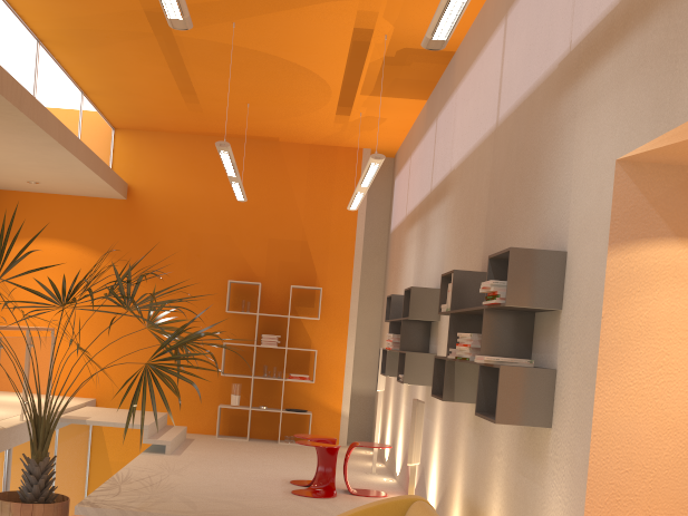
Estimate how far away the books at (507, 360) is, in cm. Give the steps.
Edge pixels: (474, 359), (534, 363)
Real size ≈ 28.0 cm
Apparent size = √((534 - 474)² + (363 - 359)²) = 60 px
Focal length ≈ 990 px
Distance from the camera = focal length × real size / apparent size = 990 × 28.0 / 60 = 462.0 cm
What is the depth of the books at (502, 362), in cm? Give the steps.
Edge pixels: (481, 360), (533, 363)
Real size ≈ 24.4 cm
Apparent size = √((533 - 481)² + (363 - 360)²) = 52 px
Distance from the camera = focal length × real size / apparent size = 990 × 24.4 / 52 = 464.5 cm
